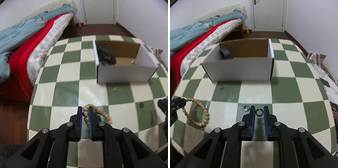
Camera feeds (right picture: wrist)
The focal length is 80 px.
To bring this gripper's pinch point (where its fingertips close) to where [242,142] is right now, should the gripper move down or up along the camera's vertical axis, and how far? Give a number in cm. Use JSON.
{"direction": "down", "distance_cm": 6.4}

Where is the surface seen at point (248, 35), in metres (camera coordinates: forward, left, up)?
(1.653, 0.148, 1.152)

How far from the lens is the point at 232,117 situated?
0.495ft

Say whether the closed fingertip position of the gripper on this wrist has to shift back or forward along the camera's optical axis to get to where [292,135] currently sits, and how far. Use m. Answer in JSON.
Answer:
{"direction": "back", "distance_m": 0.074}

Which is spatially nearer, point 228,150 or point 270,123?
point 228,150

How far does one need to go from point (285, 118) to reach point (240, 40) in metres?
0.252

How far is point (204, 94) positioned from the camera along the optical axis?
19.1cm

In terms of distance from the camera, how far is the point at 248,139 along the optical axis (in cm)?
5.9

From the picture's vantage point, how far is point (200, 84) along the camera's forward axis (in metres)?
0.215

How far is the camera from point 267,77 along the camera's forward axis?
0.193 meters

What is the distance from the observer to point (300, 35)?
3.558 ft

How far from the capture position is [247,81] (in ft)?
0.674

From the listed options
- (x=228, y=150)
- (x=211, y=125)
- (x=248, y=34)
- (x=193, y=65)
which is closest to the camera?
(x=228, y=150)

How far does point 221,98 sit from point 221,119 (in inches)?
1.96

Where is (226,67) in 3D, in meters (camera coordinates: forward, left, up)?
(0.174, 0.064, 0.037)

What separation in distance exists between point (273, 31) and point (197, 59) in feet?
7.253

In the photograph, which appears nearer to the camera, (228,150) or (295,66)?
(228,150)

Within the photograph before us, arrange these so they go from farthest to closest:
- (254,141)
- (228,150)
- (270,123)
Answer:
(254,141) → (270,123) → (228,150)

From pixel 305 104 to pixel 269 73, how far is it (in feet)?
0.377

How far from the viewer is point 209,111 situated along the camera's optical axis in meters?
0.160

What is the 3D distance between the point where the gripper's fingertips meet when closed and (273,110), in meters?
0.042

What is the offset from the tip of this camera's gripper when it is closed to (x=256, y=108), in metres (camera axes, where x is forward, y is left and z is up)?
(0.033, 0.005, -0.008)

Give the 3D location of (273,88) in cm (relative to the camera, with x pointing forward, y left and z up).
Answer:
(18.7, -4.7, -1.1)

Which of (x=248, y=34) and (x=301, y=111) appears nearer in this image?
(x=301, y=111)

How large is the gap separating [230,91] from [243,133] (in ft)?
0.462

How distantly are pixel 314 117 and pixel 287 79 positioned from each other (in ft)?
0.400

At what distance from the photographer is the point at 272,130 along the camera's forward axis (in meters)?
0.063
